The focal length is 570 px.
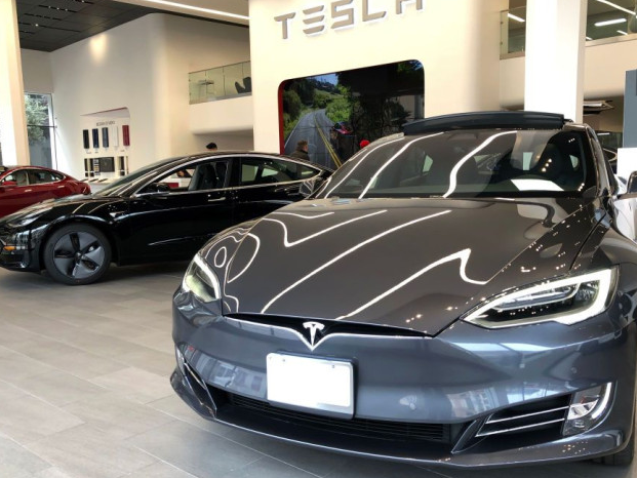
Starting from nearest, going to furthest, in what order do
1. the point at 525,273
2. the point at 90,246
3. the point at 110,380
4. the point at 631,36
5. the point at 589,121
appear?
the point at 525,273 < the point at 110,380 < the point at 90,246 < the point at 631,36 < the point at 589,121

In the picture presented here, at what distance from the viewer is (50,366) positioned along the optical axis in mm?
3032

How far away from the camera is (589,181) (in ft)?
7.25

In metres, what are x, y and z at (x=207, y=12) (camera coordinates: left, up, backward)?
(2.84, 5.80, -14.67)

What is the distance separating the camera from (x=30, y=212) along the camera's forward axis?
505cm

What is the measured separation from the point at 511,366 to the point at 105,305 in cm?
372

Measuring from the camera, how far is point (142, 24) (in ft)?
57.2

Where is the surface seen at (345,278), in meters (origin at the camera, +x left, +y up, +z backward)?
(-0.08, -0.11, -1.64)

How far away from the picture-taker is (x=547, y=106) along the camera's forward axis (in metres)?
6.03

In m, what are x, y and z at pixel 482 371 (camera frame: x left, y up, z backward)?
(-0.40, -0.32, -1.39)

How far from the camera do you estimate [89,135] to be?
21.0 metres

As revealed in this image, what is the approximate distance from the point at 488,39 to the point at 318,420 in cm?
963

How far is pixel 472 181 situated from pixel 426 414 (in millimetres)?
1173

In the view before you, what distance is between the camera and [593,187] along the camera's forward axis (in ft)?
7.13

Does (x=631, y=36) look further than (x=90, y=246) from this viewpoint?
Yes

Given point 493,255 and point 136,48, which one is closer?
point 493,255

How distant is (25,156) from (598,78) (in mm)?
12503

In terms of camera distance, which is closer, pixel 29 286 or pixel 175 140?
pixel 29 286

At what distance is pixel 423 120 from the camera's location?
2.85 meters

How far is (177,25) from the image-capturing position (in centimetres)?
1726

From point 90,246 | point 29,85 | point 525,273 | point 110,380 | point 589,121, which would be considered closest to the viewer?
point 525,273

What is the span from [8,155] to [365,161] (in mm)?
13438

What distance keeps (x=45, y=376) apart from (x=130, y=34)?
17.4 m
